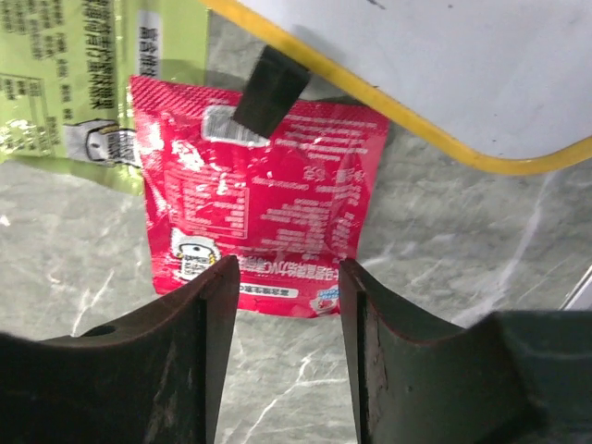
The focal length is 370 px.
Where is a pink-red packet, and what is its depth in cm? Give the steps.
Pixel: (280, 203)
Endpoints: (145, 187), (365, 216)
Span in the image = sqrt((365 - 145)^2 + (216 - 187)^2) = 222 px
Real span: about 8.6 cm
Depth = focal length * real span / span in the image = 370 * 8.6 / 222 = 14.3 cm
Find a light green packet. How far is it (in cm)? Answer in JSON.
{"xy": [70, 53], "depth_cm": 11.6}
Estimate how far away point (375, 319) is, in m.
0.083
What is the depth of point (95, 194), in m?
0.153
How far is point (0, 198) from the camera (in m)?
0.158
